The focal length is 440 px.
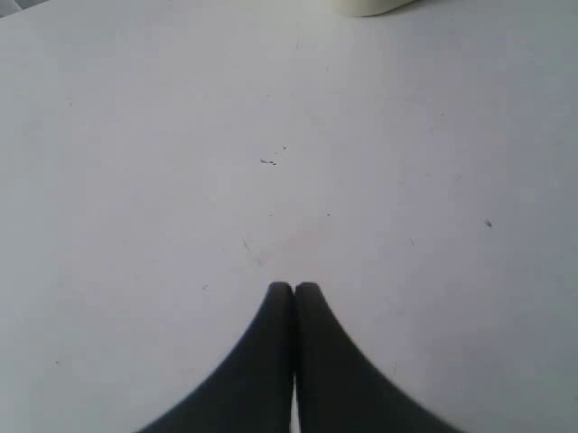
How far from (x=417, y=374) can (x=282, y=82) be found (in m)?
0.254

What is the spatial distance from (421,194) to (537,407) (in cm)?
12.0

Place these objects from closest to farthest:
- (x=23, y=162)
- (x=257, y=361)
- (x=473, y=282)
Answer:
1. (x=257, y=361)
2. (x=473, y=282)
3. (x=23, y=162)

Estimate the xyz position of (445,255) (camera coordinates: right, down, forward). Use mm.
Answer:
(81, 30, 228)

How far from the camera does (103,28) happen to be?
53.1 centimetres

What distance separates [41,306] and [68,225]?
0.208 ft

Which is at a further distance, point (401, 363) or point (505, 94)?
point (505, 94)

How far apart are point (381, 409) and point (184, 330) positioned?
19.2 cm

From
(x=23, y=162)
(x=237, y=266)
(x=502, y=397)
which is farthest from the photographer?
(x=23, y=162)

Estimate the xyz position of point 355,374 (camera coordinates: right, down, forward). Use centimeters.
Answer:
(1.1, 3.0, 7.5)

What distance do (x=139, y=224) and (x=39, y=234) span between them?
0.080 metres

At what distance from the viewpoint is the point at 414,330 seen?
0.206 meters

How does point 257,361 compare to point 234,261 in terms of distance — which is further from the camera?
point 234,261

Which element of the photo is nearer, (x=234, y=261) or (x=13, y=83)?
(x=234, y=261)

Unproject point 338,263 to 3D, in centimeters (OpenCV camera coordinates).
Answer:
(2.8, 3.7, 24.2)

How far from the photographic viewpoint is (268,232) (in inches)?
10.59

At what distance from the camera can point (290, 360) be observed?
87 millimetres

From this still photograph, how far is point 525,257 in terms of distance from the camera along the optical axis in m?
0.216

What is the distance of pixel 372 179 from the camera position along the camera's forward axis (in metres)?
0.276

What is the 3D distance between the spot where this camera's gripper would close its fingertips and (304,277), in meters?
0.122

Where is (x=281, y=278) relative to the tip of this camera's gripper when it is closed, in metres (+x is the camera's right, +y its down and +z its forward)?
(-0.005, 0.013, 0.126)

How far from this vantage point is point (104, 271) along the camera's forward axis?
0.928 ft

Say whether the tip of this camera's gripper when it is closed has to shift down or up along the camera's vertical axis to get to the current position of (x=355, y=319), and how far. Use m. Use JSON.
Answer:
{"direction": "down", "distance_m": 0.028}

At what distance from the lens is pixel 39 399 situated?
0.235m

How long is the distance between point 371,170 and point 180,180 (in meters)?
0.137

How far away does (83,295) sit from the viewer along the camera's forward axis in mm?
274

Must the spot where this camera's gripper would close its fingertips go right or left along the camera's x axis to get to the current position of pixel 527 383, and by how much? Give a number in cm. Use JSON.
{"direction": "right", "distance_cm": 9.5}
